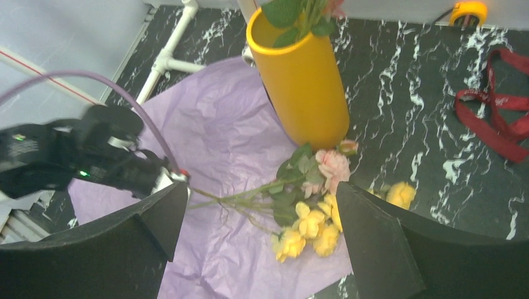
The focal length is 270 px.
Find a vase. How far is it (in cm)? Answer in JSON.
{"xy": [296, 66], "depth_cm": 30.7}
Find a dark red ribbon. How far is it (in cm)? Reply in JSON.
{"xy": [500, 137], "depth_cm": 43.1}
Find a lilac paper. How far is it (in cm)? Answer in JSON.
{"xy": [212, 113], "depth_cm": 60.4}
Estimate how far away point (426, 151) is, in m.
0.464
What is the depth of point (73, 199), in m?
0.657
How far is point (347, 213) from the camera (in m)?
0.130
